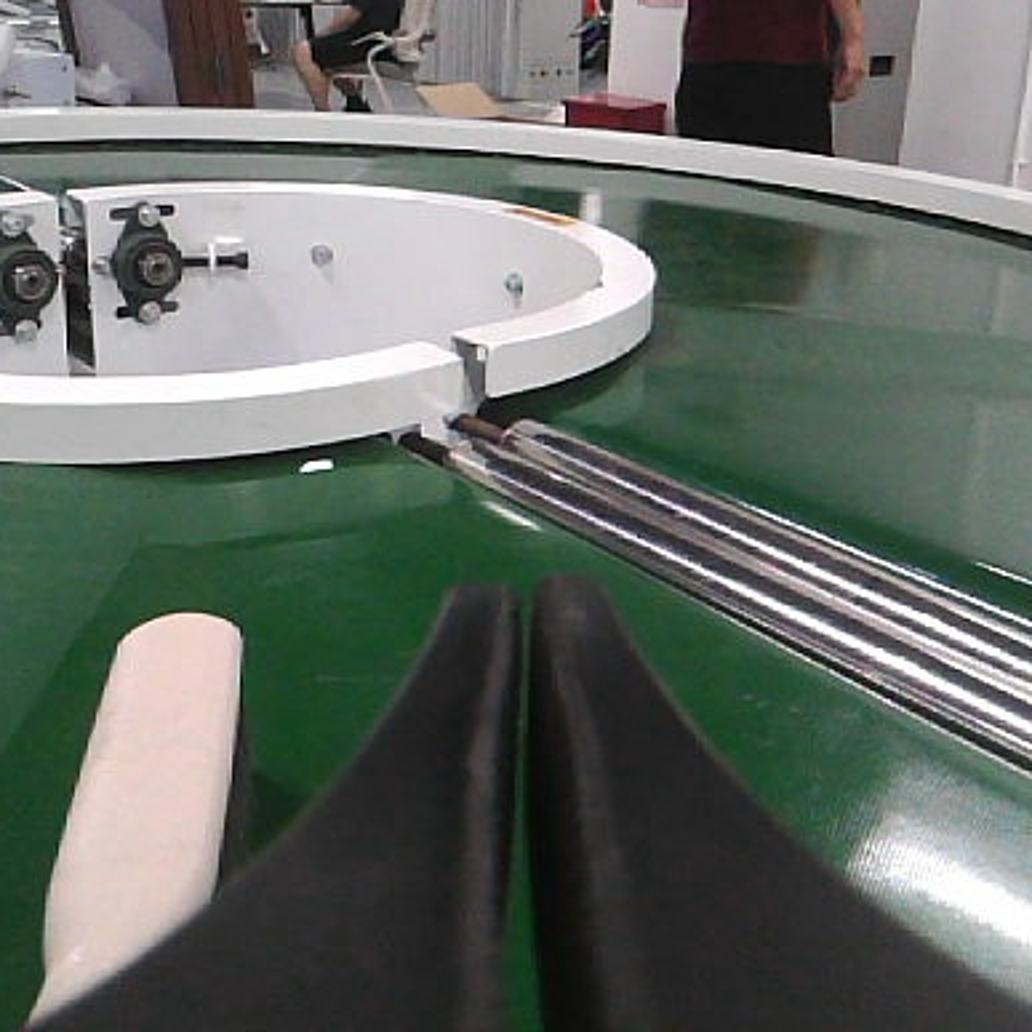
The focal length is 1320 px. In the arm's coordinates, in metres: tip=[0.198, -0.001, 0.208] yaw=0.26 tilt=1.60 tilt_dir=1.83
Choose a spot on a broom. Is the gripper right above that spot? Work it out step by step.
Broom: pixel (153, 796)
Spot straight below the gripper: below the picture
Error right in the picture ≈ -0.081 m
Error up in the picture ≈ 0.169 m
Picture right, in the arm's axes = (cos(yaw), sin(yaw)) = (cos(0.26), sin(0.26)) = (0.966, 0.257)
Picture up, in the arm's axes = (-sin(yaw), cos(yaw)) = (-0.257, 0.966)
Move = error right × picture right + error up × picture up = -0.081 × (0.966, 0.257) + 0.169 × (-0.257, 0.966) = (-0.122, 0.142) m
Goal = tip + move = (0.198, -0.001) + (-0.122, 0.142) = (0.076, 0.141) m
Length of the move = √((-0.122)² + 0.142²) = 0.187 m
Lined up (within 0.02 m)? 0.187 ≥ 0.02, so no
